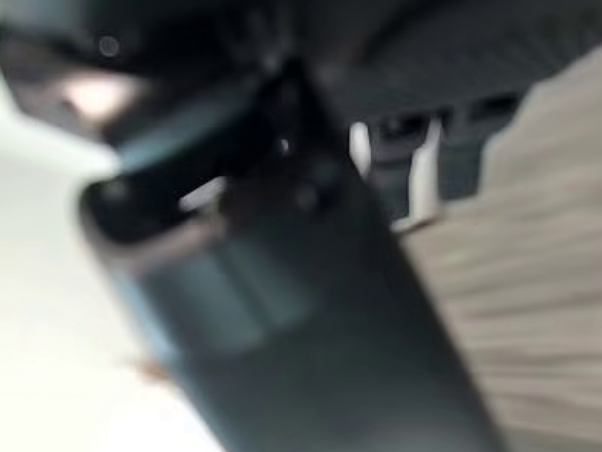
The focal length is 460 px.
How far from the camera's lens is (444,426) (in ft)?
0.24

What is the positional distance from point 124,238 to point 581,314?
0.21 meters

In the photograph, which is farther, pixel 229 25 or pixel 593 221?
pixel 593 221

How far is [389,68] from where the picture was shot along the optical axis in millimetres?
70

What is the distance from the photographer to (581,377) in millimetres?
211

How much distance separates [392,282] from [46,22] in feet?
0.20

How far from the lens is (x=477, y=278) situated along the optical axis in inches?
9.93

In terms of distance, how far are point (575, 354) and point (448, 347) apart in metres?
0.17

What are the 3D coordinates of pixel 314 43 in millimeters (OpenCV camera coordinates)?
(2, -25, 64)

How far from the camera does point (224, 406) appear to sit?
69 millimetres

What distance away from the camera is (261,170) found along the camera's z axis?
6.5cm

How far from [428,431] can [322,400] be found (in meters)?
0.02

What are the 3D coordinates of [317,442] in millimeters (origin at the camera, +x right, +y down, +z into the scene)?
(2, 33, 71)

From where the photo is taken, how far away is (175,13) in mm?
58

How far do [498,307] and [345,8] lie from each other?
21.9cm

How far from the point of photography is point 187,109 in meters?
0.07

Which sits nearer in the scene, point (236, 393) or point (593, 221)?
point (236, 393)

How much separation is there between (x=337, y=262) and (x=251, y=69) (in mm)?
31

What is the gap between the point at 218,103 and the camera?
7.0cm

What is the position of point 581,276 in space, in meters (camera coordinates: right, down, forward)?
(0.122, 0.022, 0.208)

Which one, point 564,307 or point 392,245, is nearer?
point 392,245
